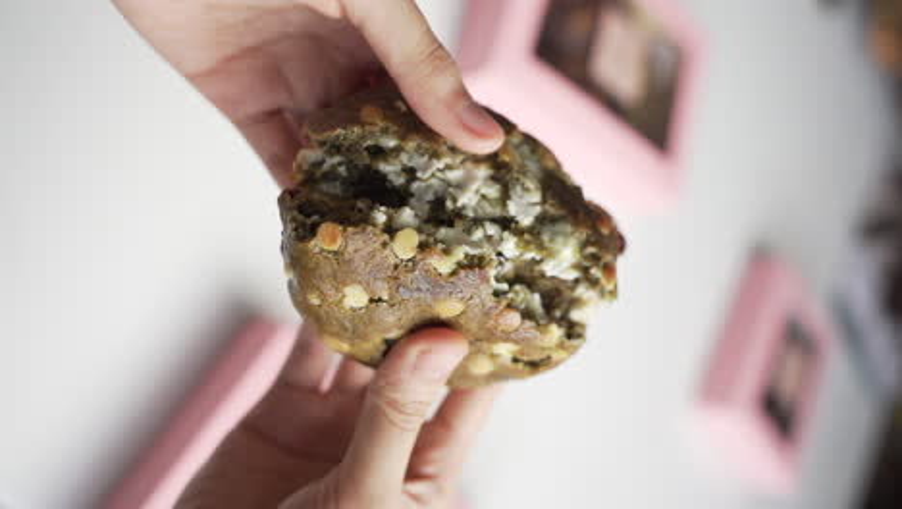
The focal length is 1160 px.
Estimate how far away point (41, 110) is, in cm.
39.3
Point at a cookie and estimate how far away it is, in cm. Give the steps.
Location: (442, 240)
Edges: (288, 189), (611, 297)
Apparent size = √((611 - 288)² + (297 - 189)²) = 341 px
Real size ≈ 10.0 cm
Distance from the camera = focal length · real size / apparent size = 1160 · 10.0 / 341 = 34.0 cm
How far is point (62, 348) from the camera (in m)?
0.406
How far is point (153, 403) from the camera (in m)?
0.431
